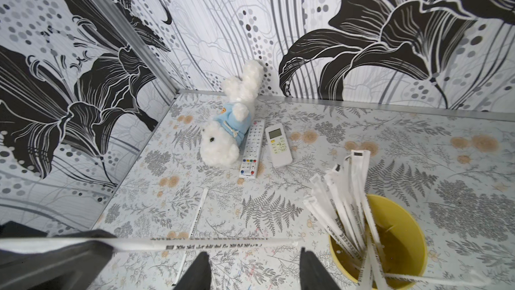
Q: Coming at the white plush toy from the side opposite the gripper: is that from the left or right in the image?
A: left
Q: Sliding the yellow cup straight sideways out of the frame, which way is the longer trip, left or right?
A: left
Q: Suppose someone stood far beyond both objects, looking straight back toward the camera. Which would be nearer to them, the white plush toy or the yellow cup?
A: the white plush toy
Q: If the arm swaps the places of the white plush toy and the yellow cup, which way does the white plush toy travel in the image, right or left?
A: right
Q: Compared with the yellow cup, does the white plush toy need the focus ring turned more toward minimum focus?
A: no
